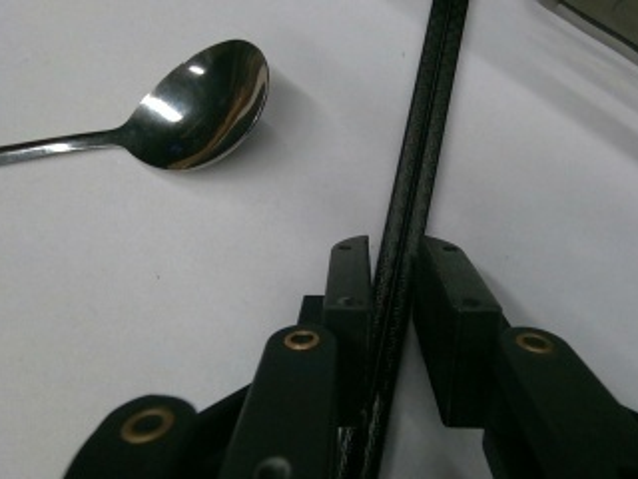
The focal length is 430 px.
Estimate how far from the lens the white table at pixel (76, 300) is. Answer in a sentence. Measured from the camera, the white table at pixel (76, 300) is 11.6 cm away.
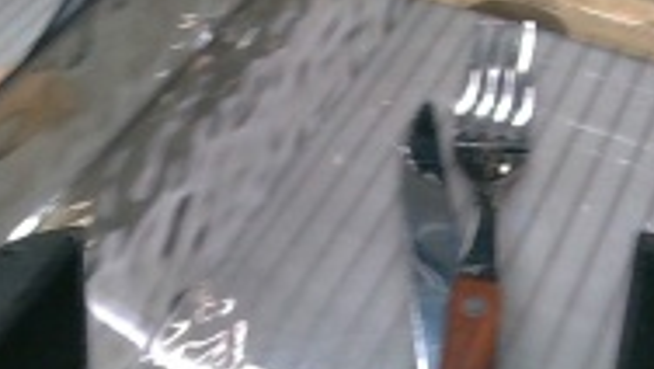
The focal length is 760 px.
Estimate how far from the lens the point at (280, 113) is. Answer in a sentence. Measured from the camera, the point at (280, 113) is 24.2 cm away.
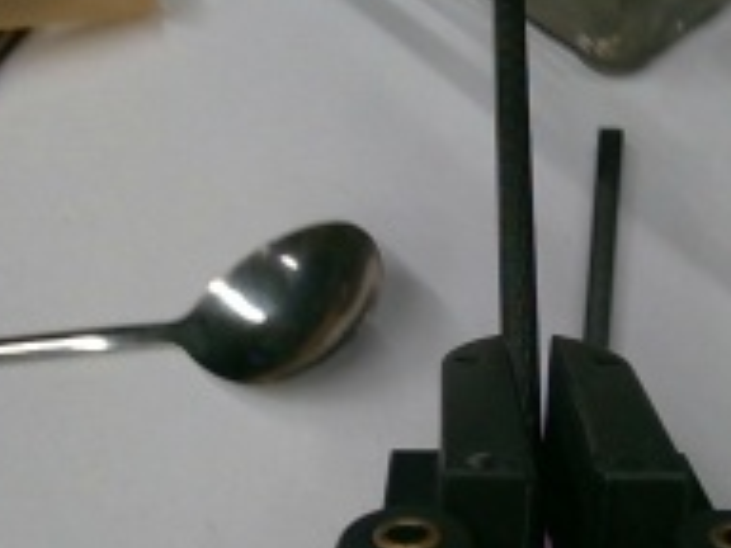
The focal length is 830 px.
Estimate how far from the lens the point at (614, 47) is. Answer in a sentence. Measured from the camera, the point at (614, 47) is 20.9 cm away.
